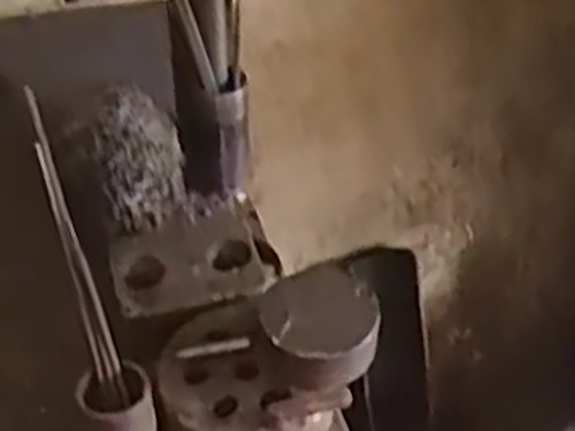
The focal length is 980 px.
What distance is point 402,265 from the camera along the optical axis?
1244 mm

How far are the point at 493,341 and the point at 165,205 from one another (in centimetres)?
88.7

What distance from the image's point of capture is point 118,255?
0.635 m

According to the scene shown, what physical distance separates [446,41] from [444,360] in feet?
1.737

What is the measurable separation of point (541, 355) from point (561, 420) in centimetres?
11.5

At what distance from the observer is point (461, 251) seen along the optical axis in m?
1.338

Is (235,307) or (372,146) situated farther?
(372,146)

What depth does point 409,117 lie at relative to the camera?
1219 mm

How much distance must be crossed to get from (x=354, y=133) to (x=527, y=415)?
49.9 centimetres

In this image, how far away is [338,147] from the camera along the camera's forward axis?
1.176 meters

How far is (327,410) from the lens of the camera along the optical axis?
583 millimetres

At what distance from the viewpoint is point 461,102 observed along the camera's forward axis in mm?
1238

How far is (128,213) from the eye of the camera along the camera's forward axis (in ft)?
2.197

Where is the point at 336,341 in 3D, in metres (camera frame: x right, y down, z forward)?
(0.029, 0.073, 0.566)

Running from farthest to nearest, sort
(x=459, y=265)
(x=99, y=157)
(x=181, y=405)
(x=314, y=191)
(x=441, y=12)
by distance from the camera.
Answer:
1. (x=459, y=265)
2. (x=314, y=191)
3. (x=441, y=12)
4. (x=99, y=157)
5. (x=181, y=405)

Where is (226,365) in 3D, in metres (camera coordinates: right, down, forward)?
(-0.036, 0.090, 0.589)

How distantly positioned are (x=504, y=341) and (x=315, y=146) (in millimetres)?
522

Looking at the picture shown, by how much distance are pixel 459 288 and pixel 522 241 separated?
0.113 metres

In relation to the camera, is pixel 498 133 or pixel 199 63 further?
pixel 498 133

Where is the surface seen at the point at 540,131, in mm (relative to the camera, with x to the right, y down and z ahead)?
(331, -111, 1260)

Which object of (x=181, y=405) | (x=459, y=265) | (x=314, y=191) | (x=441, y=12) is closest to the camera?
(x=181, y=405)

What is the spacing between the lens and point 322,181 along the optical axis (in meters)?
1.207

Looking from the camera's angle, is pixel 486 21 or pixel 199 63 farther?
pixel 486 21
